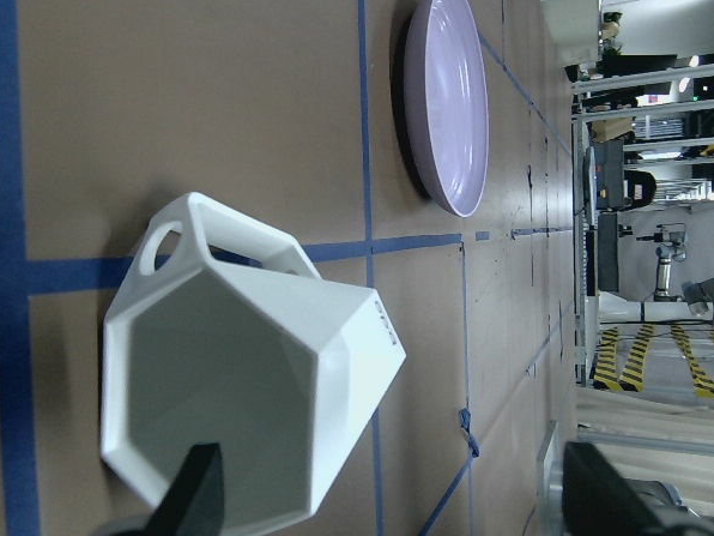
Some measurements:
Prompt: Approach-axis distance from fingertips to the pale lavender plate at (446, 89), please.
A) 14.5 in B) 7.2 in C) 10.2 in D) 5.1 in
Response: A) 14.5 in

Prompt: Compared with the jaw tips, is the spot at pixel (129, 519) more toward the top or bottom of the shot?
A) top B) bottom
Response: B) bottom

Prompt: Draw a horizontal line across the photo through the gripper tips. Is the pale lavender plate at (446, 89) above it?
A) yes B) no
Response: A) yes

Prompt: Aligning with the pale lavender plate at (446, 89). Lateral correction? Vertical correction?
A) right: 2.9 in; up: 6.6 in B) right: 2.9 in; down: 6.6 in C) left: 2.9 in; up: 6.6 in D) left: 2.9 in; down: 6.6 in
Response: A) right: 2.9 in; up: 6.6 in

